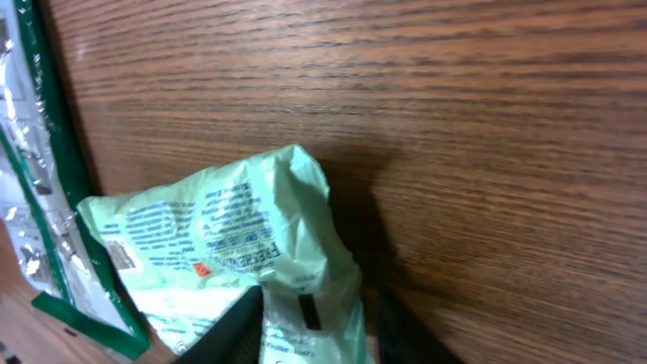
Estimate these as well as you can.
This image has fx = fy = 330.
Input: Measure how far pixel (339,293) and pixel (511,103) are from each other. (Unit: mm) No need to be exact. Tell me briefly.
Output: Best guess: 60 mm.
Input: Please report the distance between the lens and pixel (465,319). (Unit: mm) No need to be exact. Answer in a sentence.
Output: It's roughly 92 mm from the lens.
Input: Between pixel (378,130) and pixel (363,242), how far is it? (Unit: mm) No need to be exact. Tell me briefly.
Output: Roughly 35 mm.
